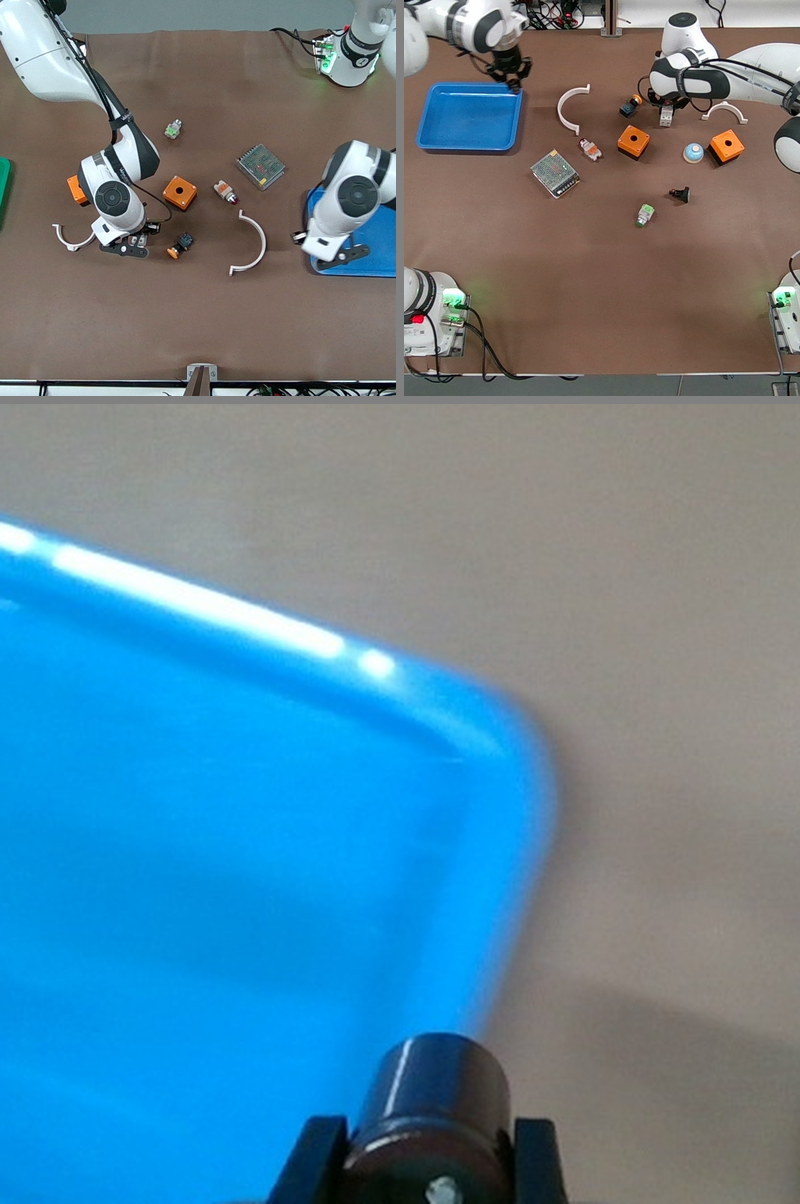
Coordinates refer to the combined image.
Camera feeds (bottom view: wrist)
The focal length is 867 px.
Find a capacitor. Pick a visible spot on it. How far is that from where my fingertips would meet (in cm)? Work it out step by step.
Where the fingertips would meet: at (427, 1199), depth ≈ 16.4 cm
Capacitor: at (427, 1158), depth ≈ 13.6 cm
Ahead = object depth - fingertip depth = 13.6 - 16.4 = -2.8 cm
Right of the fingertips ≈ 0.2 cm
Down from the fingertips ≈ -1.7 cm
Straight-line distance = √(ahead² + right² + down²) = √((-2.8)² + 0.2² + (-1.7)²) = 3.3 cm
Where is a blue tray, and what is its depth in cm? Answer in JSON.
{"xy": [30, 886], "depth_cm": 27.8}
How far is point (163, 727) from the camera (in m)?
0.26
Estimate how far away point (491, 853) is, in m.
0.24
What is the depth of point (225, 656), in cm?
25.0
